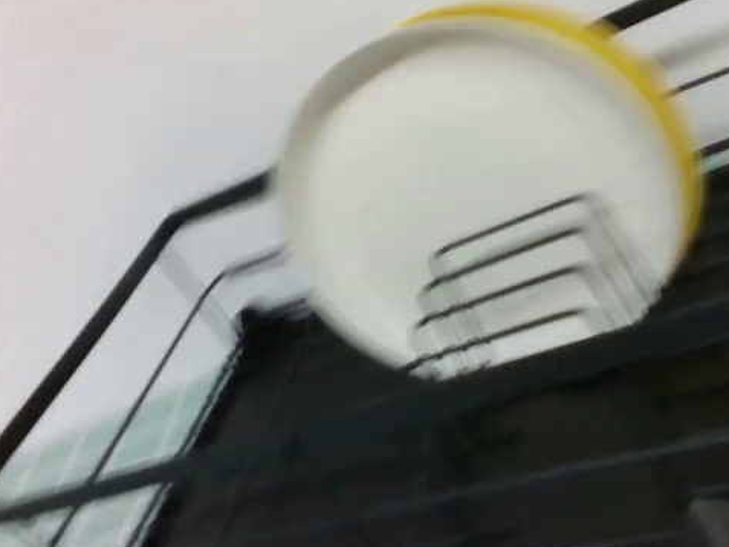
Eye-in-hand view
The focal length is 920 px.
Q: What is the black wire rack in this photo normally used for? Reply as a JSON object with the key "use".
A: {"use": "holding dishes while they dry"}
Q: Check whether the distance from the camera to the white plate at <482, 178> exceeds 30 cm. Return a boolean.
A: True
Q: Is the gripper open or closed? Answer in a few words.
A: Can't tell from this photo
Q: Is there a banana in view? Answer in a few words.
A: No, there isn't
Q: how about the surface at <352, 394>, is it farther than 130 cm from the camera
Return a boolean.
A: False
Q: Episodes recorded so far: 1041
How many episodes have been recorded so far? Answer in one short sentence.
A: So far, 1041 episodes have been recorded.
